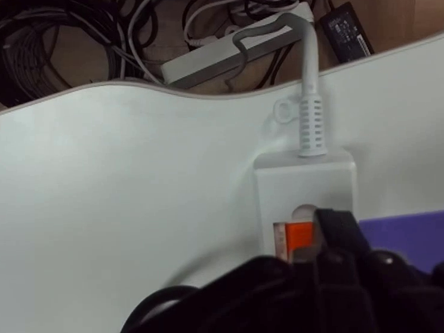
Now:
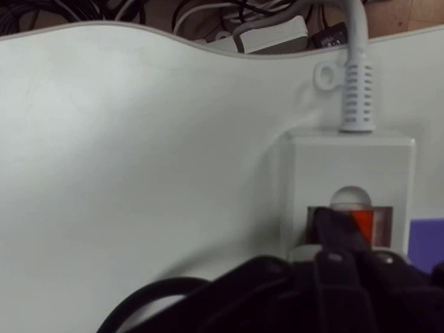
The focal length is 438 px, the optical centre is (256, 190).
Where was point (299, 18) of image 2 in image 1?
[304, 4]
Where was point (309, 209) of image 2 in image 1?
[275, 224]
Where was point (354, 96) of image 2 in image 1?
[307, 127]
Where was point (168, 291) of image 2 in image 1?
[167, 297]
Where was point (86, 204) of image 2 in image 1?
[104, 228]
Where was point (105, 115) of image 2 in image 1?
[111, 157]
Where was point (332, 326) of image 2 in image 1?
on the gripper
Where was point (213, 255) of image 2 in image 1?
[211, 261]
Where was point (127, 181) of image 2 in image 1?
[134, 207]
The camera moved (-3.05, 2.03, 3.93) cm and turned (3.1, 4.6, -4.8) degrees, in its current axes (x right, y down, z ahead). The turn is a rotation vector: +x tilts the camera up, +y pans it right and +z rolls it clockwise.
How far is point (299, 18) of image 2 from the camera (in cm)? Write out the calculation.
In image 1: (304, 4)
Lens distortion: small
Without the rotation = (304, 4) rotated by (-3.1, -4.6, 4.8) degrees = (282, 36)
Shift in y = 36 - 18 = 18 px
Pixels from centre = 36 - 190 = -154 px
Depth = (focal length · move down - pixels from centre · move ahead) / shift = (438 · 2.03 - (-154) · 3.93) / 18 = (889.14 - (-605.22)) / 18 = 1494.36 / 18 = 83.0 cm
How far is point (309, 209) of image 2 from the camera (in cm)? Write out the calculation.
In image 1: (275, 224)
Lens distortion: small
Without the rotation = (275, 224) rotated by (-3.1, -4.6, 4.8) degrees = (236, 248)
Shift in x = 236 - 309 = -73 px
Pixels from centre = 236 - 256 = -20 px
Depth = (focal length · move right - pixels from centre · move ahead) / shift = (438 · (-3.05) - (-20) · 3.93) / (-73) = (-1335.9 - (-78.6)) / (-73) = -1257.3 / (-73) = 17.2 cm
